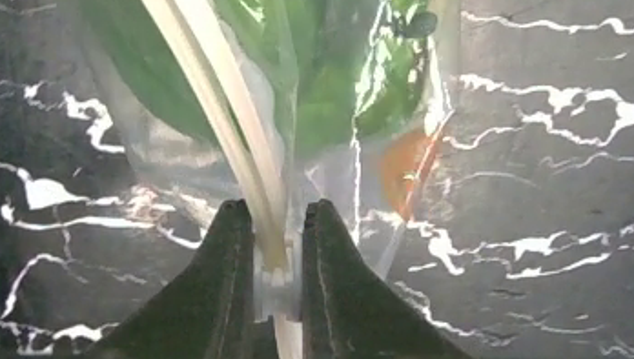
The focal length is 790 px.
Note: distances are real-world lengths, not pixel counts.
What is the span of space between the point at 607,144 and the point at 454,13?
86 millimetres

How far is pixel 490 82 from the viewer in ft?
1.074

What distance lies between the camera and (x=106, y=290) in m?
0.359

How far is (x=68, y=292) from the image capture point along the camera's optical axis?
35.9cm

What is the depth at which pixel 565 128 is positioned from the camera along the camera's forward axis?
33.3 cm

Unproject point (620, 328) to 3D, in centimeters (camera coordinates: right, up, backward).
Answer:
(13.4, -6.5, -36.0)

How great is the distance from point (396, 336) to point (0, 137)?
29.4cm

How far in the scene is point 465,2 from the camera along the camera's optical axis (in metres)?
0.317

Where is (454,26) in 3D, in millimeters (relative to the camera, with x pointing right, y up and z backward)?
(56, 63, -319)

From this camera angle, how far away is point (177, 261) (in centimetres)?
35.4

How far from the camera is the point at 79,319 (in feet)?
1.192

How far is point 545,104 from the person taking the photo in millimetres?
330

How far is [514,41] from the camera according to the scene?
0.322 metres

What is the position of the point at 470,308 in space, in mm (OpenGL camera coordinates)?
(68, -56, -358)
